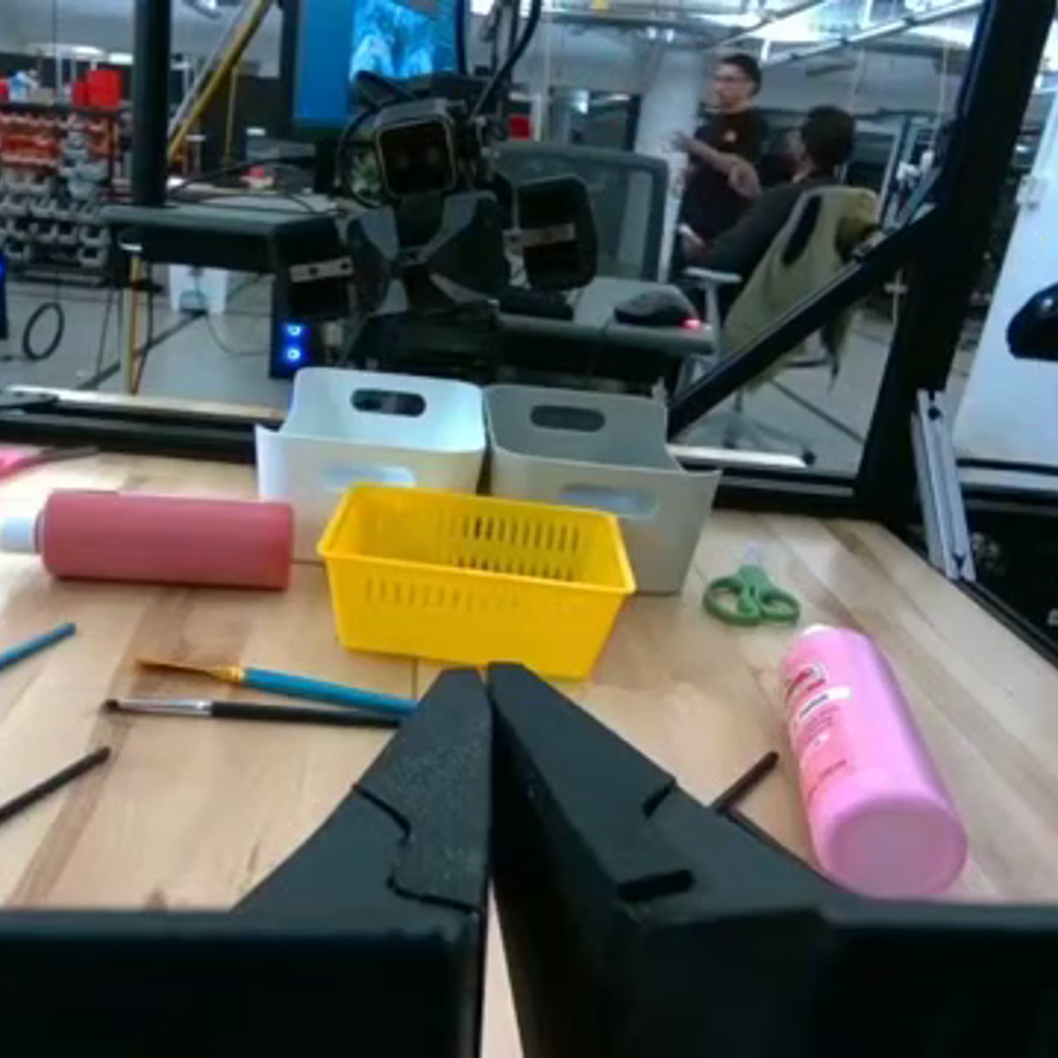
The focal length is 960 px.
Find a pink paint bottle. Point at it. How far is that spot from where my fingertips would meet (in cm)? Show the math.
Where the fingertips would meet: pixel (479, 705), depth ≈ 11.0 cm
Pink paint bottle: pixel (883, 818), depth ≈ 32.4 cm
Ahead = object depth − fingertip depth = 32.4 − 11.0 = 21.4 cm
Right of the fingertips ≈ 15.8 cm
Down from the fingertips ≈ 7.7 cm
Distance = √(ahead² + right² + down²) = √(21.4² + 15.8² + 7.7²) = 27.7 cm
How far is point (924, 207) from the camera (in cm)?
65.8
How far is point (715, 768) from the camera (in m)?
0.406
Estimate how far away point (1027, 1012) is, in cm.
3.6
